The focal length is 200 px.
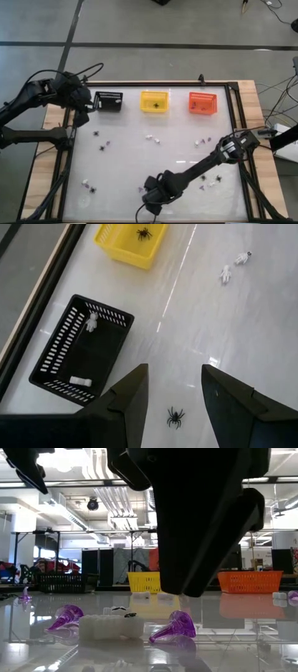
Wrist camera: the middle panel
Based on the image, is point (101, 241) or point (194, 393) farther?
point (101, 241)

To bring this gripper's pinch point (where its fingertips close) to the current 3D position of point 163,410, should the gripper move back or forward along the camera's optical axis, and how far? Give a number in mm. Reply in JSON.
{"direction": "forward", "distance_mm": 229}

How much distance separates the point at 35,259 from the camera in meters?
1.49

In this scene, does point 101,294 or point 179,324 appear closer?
point 179,324

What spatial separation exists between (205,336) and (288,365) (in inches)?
6.02

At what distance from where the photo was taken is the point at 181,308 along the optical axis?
38.1 cm

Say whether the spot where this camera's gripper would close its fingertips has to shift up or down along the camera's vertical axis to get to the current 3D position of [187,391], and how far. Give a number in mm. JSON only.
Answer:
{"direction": "down", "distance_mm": 75}

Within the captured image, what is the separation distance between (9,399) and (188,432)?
0.32 m

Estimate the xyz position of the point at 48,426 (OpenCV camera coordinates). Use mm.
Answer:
(-18, 16, 36)

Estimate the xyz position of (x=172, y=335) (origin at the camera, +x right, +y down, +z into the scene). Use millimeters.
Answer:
(44, -1, 369)

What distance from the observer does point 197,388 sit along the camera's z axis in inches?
13.46

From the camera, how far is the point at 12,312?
1.39m

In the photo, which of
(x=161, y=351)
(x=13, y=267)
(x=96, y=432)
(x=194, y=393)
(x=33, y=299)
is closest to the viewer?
(x=96, y=432)

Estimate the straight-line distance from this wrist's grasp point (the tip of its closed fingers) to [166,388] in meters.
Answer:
0.25

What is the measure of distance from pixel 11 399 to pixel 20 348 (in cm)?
8.9

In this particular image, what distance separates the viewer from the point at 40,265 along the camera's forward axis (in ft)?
4.82

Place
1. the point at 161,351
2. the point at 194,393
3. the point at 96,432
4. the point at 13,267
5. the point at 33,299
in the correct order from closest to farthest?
the point at 96,432 → the point at 194,393 → the point at 161,351 → the point at 33,299 → the point at 13,267

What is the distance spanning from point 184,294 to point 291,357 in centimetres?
22.3

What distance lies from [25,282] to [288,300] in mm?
1592

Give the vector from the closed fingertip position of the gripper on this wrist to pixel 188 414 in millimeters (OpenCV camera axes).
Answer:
(51, 110, 224)

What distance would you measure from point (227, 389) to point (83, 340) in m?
0.33

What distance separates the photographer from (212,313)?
0.37m

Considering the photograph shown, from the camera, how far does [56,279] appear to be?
0.41 meters

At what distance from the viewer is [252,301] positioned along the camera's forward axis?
374mm

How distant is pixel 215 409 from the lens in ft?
0.28

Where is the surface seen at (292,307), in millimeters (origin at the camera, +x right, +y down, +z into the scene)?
(270, -54, 365)

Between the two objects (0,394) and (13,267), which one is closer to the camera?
(0,394)
